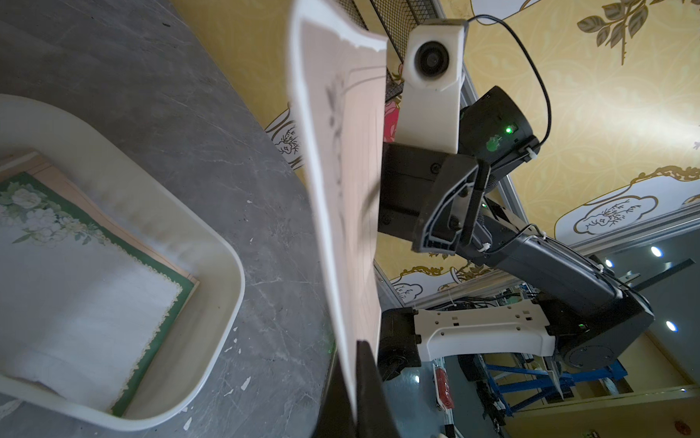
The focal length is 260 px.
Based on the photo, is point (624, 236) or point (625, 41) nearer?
point (625, 41)

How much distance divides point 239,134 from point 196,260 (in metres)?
0.270

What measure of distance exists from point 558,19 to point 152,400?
775mm

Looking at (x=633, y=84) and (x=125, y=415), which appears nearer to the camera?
(x=125, y=415)

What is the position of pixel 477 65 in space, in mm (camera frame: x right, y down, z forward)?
(259, -293, 516)

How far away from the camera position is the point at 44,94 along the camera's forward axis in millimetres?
259

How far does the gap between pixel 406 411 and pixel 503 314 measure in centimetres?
35.6

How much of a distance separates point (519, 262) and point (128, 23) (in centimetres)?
61.0

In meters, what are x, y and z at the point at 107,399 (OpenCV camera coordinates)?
(-0.195, 0.135, 0.213)

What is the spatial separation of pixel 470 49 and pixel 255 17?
0.448 meters

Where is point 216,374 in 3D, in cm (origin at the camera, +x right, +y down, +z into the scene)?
(-15.2, 16.4, 30.0)

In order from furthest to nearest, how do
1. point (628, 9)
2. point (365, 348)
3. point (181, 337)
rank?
point (628, 9) > point (181, 337) > point (365, 348)

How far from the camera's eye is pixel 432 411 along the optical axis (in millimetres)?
717

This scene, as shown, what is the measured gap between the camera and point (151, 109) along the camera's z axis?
35.3 centimetres

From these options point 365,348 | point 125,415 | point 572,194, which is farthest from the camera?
point 572,194

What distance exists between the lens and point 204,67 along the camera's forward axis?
18.90 inches

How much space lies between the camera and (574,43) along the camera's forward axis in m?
0.474

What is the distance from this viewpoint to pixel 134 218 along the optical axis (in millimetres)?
279

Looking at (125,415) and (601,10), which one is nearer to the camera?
(125,415)

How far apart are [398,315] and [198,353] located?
0.313 meters

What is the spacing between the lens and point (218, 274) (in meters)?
0.307

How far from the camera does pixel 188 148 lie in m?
0.380

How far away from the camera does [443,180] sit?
0.524 ft
